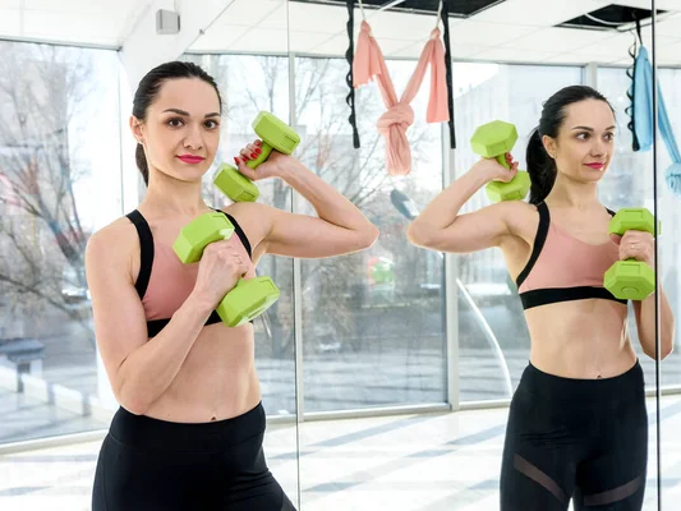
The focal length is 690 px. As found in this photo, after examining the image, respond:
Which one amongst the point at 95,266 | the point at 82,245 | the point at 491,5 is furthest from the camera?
the point at 82,245

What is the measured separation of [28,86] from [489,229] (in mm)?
1827

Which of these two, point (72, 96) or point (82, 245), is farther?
point (82, 245)

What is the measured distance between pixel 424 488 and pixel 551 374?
108 cm

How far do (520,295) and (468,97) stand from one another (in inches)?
24.8

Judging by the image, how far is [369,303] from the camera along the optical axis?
3.12m

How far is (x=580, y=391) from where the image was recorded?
5.53 ft

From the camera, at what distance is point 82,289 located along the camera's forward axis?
3.73 meters

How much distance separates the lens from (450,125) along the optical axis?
7.03 ft

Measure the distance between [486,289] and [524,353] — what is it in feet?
0.83

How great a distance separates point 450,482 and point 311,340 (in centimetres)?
134

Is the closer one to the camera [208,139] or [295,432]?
[208,139]

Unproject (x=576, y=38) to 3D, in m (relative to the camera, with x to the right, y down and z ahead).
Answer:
(0.64, -0.59, 1.89)

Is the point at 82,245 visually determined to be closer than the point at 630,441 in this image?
No

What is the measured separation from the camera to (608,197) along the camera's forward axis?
1.80 meters

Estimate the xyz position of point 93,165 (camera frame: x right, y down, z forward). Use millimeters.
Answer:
(-880, -321, 2473)

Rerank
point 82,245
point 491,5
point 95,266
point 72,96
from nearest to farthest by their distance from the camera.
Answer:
point 95,266 → point 491,5 → point 72,96 → point 82,245

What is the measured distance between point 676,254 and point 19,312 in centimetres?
283

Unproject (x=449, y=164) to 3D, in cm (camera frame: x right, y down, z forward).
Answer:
(34, -28, 215)

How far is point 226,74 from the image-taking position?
8.24ft

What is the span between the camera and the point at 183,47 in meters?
2.34

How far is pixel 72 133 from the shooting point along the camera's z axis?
2737 millimetres

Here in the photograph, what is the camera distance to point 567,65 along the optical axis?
72.1 inches
